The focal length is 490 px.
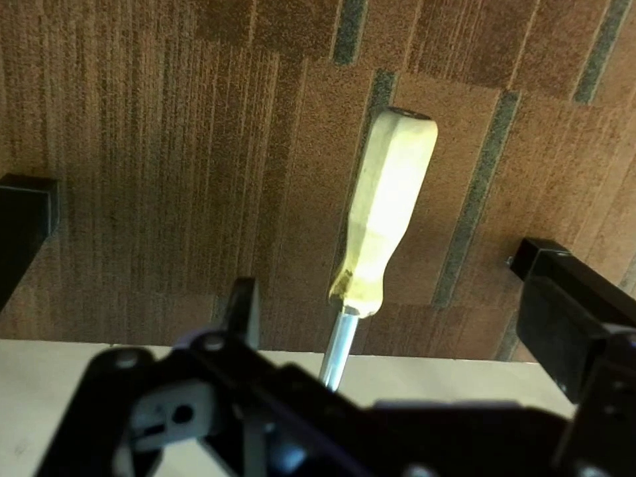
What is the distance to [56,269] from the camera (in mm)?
1096

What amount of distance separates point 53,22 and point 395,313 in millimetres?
1082

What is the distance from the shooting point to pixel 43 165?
3.252 ft

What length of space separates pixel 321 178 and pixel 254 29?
0.359 meters

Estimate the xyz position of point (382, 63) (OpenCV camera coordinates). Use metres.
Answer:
(0.141, -0.383, 1.074)

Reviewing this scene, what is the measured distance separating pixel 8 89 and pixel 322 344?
966 millimetres

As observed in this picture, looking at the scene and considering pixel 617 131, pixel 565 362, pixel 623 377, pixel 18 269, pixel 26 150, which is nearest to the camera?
pixel 623 377

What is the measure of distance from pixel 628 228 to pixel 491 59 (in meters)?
0.712

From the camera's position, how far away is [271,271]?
1231 mm

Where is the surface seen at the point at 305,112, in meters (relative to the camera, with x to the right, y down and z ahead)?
(-0.028, -0.280, 1.078)

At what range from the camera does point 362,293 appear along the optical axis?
287mm

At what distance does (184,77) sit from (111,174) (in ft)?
0.858

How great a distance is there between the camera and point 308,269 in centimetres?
125.5

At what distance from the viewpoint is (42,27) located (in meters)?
0.889

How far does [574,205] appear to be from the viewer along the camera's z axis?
137.7cm

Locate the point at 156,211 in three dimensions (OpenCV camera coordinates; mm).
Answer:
(-367, -62, 1089)

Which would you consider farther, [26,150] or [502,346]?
[502,346]

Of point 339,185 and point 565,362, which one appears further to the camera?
point 339,185

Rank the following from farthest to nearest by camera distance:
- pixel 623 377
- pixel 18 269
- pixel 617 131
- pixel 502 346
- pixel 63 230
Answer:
pixel 502 346 → pixel 617 131 → pixel 63 230 → pixel 18 269 → pixel 623 377

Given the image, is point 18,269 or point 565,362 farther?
point 18,269

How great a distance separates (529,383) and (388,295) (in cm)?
66.0

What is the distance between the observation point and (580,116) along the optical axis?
1.253 meters

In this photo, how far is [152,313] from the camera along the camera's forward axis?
119.3 cm
